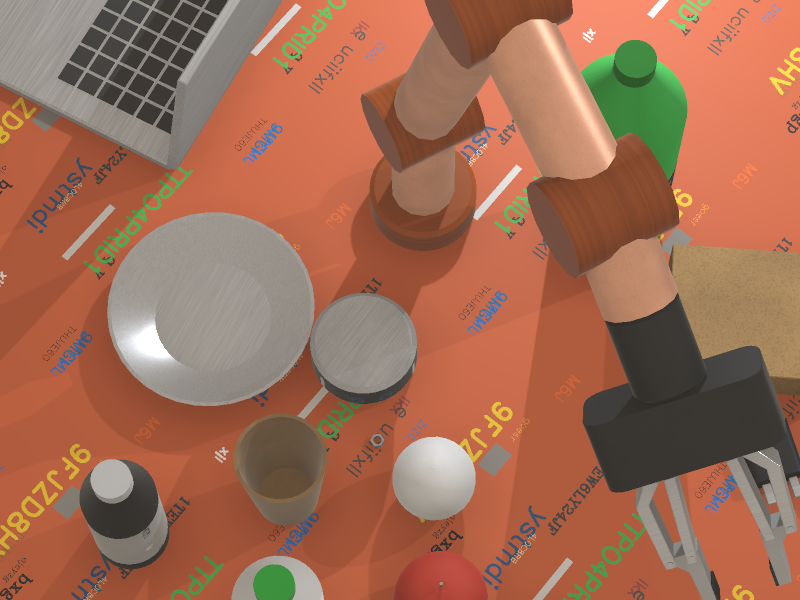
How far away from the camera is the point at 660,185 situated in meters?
1.566

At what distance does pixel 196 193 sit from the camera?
210.3cm

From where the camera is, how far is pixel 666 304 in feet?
5.235

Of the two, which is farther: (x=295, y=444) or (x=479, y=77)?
(x=295, y=444)

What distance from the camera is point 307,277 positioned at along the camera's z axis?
2048mm

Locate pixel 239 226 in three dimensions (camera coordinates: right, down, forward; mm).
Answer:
(-130, -60, 2069)

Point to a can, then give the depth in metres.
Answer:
(363, 348), 2.015 metres

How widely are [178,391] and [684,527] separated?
51.5 cm

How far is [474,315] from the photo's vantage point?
6.764 ft

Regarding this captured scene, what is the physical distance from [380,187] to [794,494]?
0.412 metres

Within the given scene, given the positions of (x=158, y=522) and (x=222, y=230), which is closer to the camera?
(x=158, y=522)

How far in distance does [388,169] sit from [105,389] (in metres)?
0.290

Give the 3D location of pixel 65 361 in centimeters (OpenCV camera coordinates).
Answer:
(-26.9, 5.0, 205.1)

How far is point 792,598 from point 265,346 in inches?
18.17

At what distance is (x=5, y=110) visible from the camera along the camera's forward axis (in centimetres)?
213.1

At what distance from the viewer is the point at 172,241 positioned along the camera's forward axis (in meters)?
2.069

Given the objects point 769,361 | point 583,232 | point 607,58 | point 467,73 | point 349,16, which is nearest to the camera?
point 583,232

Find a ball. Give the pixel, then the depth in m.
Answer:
(434, 478), 1.946 m

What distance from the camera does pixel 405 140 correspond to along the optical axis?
74.82 inches
